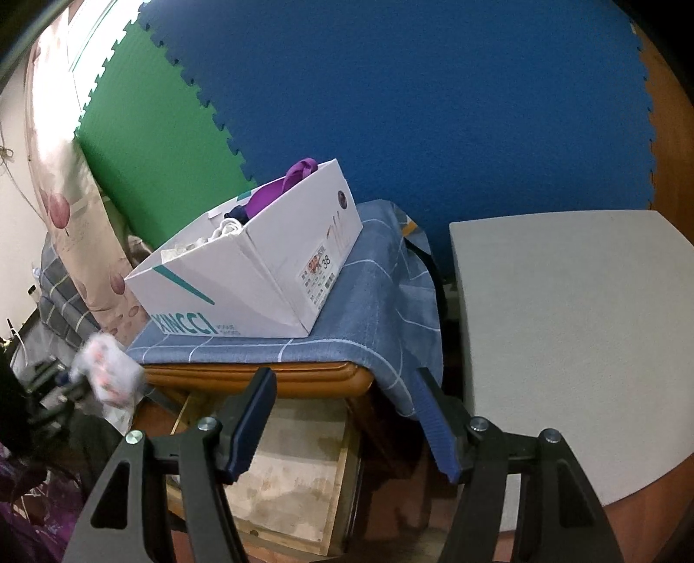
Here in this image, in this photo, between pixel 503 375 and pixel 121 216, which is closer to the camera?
pixel 503 375

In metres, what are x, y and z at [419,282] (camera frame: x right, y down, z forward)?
(0.124, -0.024, 0.412)

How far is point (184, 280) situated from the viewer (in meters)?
0.233

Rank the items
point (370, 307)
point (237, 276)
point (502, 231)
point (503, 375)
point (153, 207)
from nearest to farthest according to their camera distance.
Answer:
1. point (503, 375)
2. point (237, 276)
3. point (370, 307)
4. point (502, 231)
5. point (153, 207)

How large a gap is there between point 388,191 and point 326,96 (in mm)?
231

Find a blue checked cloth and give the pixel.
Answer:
(372, 303)

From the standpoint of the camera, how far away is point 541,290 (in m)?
0.218

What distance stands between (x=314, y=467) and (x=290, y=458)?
0.152ft

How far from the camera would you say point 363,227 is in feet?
1.292

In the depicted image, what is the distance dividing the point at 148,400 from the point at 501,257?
4.888ft

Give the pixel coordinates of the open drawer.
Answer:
(286,472)

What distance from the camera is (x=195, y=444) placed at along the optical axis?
0.062 metres

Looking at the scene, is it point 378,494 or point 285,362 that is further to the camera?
point 378,494

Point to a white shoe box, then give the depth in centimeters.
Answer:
(243, 277), 21.0 centimeters

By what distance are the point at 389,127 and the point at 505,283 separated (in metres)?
0.352

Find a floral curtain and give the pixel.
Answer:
(57,182)

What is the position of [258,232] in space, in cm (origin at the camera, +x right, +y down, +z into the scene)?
(-6.4, -5.1, 19.5)

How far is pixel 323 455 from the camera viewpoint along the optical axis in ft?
1.167

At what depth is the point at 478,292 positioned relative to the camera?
0.252m

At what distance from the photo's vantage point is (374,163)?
18.45 inches

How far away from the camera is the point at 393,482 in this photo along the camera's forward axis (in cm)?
48.1
